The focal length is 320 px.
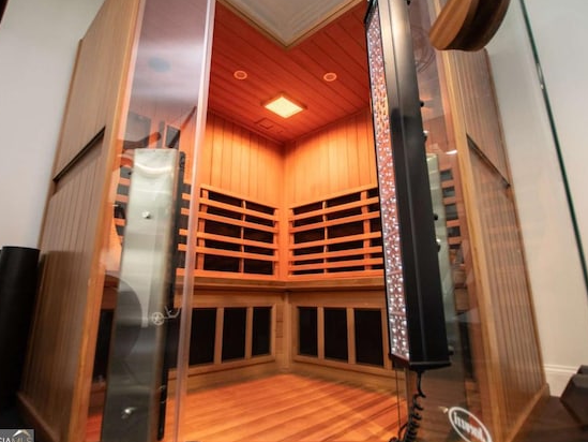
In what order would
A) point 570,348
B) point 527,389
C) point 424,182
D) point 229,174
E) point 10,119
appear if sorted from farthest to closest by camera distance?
point 229,174
point 10,119
point 527,389
point 570,348
point 424,182

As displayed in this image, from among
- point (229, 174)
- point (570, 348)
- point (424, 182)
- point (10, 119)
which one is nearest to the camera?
point (424, 182)

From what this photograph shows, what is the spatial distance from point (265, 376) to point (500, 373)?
1.72 m

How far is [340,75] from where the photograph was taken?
7.24 ft

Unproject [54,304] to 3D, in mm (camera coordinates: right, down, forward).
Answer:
(-990, 344, 1356)

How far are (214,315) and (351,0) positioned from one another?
2.11 meters

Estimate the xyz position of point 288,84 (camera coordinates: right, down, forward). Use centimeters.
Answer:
(-3, -100, 232)

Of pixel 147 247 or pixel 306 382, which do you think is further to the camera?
pixel 306 382

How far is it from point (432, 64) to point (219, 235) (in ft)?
5.82

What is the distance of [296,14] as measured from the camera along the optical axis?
6.41ft

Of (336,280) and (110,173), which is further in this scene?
(336,280)

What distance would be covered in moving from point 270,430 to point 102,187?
1123mm

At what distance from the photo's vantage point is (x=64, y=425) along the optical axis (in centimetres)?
100

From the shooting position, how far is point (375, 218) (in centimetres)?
224

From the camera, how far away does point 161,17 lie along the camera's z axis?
4.95 ft

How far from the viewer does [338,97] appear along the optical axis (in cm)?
242

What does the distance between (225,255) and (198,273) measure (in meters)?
0.25

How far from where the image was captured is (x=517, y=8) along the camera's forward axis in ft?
2.01

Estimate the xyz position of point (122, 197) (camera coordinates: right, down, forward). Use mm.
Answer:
(-631, -85, 1199)

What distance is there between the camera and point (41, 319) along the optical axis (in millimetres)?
1476

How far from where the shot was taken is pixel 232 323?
90.2 inches

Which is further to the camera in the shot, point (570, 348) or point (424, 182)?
point (570, 348)

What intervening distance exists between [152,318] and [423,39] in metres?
1.36
